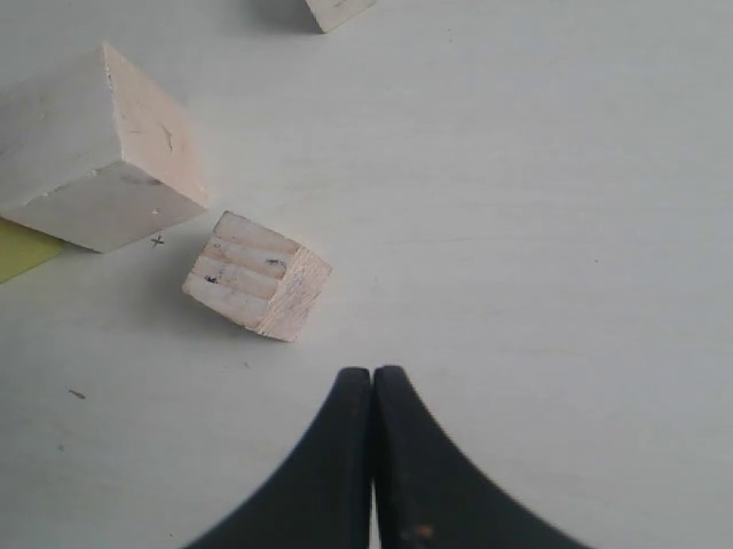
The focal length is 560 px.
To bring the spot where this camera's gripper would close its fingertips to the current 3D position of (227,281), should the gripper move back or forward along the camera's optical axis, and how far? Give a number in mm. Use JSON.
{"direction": "forward", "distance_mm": 169}

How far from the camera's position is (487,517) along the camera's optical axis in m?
0.066

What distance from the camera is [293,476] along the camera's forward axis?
0.077m

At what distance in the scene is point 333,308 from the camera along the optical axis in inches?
12.69

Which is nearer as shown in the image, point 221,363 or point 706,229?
point 706,229

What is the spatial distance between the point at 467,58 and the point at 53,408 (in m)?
0.337

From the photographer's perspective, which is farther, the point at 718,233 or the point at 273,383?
the point at 273,383

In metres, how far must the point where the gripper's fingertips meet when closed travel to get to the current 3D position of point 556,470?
0.185

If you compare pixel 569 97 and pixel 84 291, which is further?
pixel 84 291

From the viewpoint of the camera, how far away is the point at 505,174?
313 mm

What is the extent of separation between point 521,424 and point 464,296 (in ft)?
0.228

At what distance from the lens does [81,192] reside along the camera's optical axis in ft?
0.994

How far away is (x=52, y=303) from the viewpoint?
1.255ft

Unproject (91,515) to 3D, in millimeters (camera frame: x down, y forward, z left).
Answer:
(154, 334, 160)

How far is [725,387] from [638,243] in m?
0.076

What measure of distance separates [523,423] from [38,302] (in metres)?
0.322

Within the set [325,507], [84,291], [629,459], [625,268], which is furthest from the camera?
[84,291]

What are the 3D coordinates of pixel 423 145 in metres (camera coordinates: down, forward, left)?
(-0.063, 0.332, -0.034)

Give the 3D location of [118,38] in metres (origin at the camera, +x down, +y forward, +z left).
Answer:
(-0.161, 0.428, 0.185)

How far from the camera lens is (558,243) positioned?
0.295 meters

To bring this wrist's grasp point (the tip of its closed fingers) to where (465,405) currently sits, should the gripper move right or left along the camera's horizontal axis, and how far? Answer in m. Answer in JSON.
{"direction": "right", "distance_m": 0.050}

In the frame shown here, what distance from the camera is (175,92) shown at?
39.8 centimetres

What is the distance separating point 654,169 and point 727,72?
0.064 m

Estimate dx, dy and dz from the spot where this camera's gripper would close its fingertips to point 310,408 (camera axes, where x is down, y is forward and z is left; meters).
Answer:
(0.052, 0.191, 0.031)

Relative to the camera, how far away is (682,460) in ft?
0.836

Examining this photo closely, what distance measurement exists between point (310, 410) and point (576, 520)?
141 mm

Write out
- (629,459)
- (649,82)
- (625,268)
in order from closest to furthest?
(629,459) < (625,268) < (649,82)
